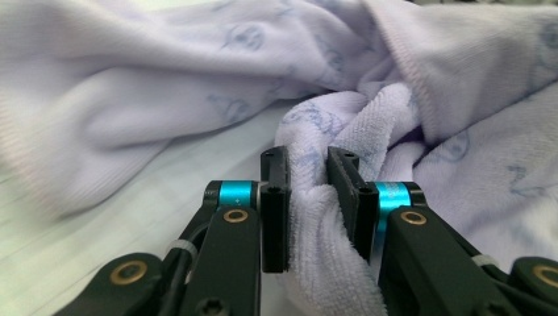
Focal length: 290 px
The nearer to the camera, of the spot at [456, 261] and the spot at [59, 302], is the spot at [456, 261].
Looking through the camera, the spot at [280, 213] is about 3.1 inches away.
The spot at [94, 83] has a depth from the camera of 4.7 inches.
